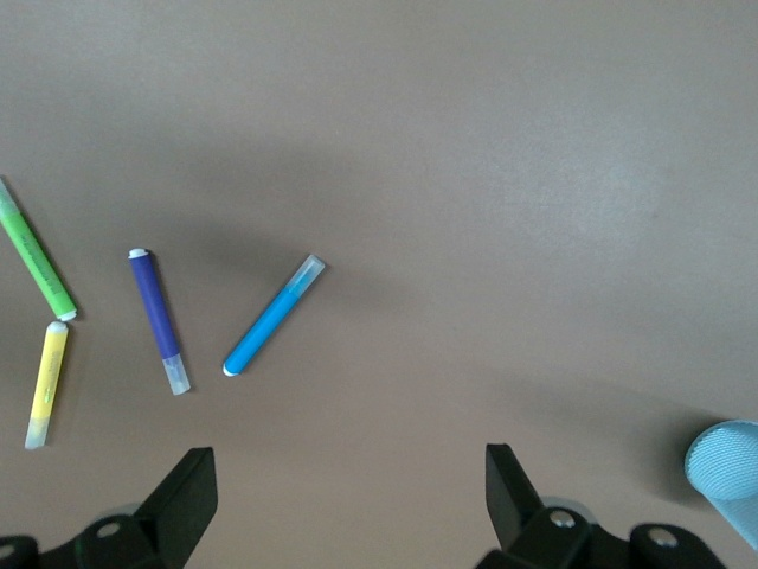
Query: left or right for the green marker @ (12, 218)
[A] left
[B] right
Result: A
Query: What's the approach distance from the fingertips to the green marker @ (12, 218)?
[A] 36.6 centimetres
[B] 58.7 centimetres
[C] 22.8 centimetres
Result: C
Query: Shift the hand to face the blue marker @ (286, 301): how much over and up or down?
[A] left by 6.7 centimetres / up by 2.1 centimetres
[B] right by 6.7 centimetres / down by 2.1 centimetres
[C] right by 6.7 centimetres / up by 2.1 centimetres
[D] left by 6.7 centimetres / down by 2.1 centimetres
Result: A
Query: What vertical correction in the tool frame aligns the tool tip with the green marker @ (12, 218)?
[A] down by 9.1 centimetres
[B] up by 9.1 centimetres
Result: B
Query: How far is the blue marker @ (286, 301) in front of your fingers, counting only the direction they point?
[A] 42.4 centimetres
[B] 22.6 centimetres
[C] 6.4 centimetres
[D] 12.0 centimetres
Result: B
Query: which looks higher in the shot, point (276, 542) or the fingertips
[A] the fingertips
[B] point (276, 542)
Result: A
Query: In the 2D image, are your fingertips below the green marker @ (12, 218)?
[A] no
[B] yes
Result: B
